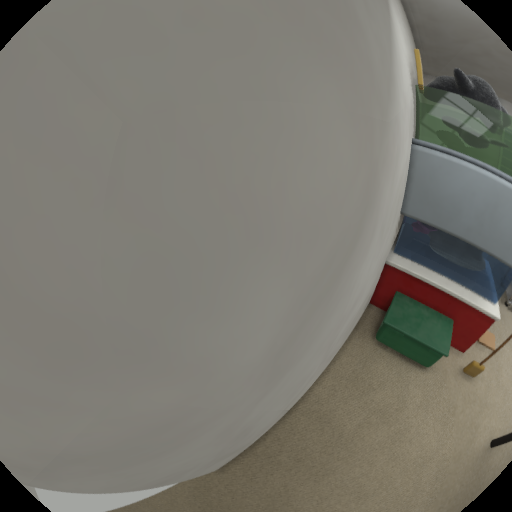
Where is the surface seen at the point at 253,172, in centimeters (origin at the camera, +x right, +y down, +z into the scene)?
(-0.1, -4.6, 10.2)

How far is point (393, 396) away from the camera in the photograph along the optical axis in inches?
30.67

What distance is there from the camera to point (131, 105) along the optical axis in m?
0.047

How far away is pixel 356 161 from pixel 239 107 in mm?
182

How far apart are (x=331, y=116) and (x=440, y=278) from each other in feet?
4.588

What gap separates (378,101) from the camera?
201mm

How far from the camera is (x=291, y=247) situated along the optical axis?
0.160 metres

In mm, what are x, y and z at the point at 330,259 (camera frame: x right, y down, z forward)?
(96, 4, 241)

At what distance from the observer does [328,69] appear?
0.105 meters

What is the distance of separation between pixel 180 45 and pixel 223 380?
0.248m

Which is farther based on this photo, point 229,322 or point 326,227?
point 326,227

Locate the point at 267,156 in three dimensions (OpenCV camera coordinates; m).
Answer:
(0.007, -0.057, 0.104)

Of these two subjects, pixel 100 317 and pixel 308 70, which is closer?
pixel 100 317

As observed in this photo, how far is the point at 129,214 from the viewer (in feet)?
0.215

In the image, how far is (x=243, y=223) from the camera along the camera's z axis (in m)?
0.112

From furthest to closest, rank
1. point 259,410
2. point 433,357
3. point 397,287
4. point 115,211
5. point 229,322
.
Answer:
point 397,287 > point 433,357 > point 259,410 > point 229,322 > point 115,211

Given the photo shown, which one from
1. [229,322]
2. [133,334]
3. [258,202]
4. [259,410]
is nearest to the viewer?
[133,334]

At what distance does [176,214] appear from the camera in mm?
81

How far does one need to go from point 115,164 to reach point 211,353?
139 millimetres

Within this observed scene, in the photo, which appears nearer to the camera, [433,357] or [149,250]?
[149,250]

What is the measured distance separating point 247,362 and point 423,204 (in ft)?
3.987

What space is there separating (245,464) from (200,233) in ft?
4.012

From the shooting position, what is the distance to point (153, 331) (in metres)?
0.093
